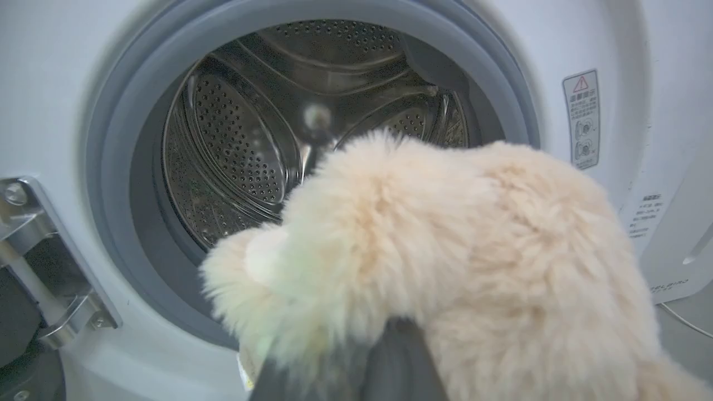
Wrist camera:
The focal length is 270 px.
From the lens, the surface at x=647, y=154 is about 199 mm away.
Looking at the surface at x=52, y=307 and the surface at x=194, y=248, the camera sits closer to the surface at x=52, y=307.
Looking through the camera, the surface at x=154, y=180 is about 226 mm away.
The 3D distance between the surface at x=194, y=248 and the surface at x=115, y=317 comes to 87 mm.
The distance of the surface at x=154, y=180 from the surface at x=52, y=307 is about 118 mm.
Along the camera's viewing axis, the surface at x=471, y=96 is 205 mm out.
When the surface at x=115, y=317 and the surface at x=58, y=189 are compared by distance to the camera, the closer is the surface at x=58, y=189.
